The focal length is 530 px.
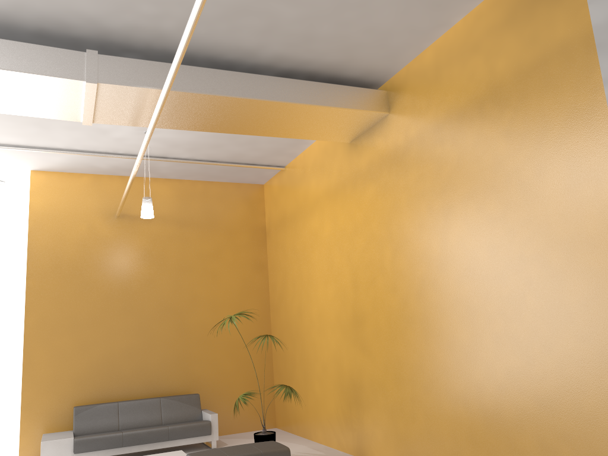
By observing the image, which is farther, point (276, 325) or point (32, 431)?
point (276, 325)

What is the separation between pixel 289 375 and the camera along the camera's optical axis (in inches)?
349

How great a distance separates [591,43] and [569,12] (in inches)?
13.9

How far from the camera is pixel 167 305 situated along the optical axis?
29.6ft

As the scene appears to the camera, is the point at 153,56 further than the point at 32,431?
No

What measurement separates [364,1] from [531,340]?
328 cm

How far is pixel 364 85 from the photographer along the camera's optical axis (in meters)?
6.42

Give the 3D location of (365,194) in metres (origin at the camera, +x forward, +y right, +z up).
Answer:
(6.74, 0.79, 0.43)

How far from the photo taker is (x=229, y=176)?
959 centimetres

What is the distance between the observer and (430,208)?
5522mm

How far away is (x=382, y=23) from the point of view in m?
5.14

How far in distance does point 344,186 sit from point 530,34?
333 cm

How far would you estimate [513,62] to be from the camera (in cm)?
453

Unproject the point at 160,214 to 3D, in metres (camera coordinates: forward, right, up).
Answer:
(9.30, -2.54, 0.24)

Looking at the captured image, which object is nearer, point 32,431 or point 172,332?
point 32,431

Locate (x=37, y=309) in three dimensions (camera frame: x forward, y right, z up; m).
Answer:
(8.22, -4.16, -1.26)

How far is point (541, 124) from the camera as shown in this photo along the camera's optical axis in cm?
425

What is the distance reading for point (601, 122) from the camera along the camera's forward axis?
3.77 meters

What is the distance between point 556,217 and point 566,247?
248 millimetres

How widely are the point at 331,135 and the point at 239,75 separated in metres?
1.69

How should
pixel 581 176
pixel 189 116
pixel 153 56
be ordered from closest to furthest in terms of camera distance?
pixel 581 176
pixel 153 56
pixel 189 116

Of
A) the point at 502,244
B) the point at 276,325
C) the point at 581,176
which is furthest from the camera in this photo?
the point at 276,325

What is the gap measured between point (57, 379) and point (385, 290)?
5368 millimetres
